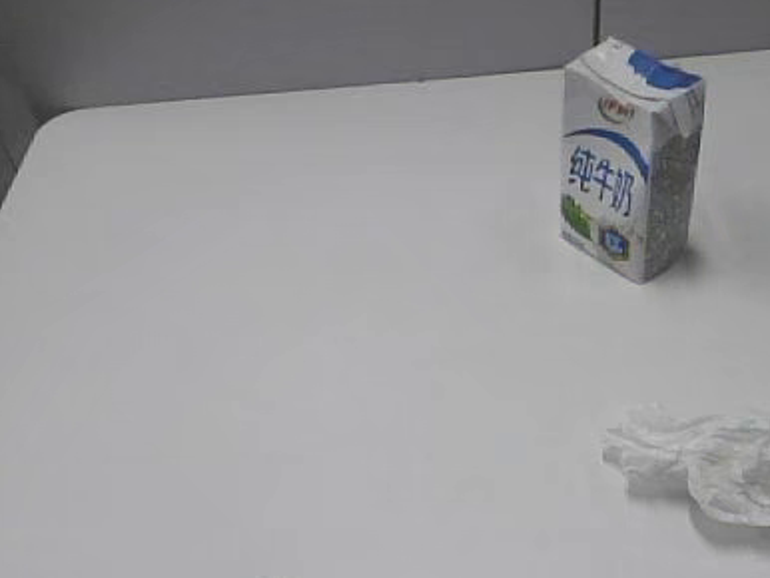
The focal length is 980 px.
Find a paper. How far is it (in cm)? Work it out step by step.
Position in the image: (755, 471)
Opposite edges: (742, 522), (752, 417)
Apparent size = sqrt((752 - 742)^2 + (522 - 417)^2) = 105 px
Real size ≈ 4.7 cm
Distance from the camera = focal length * real size / apparent size = 980 * 4.7 / 105 = 43.9 cm
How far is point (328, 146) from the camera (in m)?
0.642
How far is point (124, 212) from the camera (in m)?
0.603
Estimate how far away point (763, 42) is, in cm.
69.2
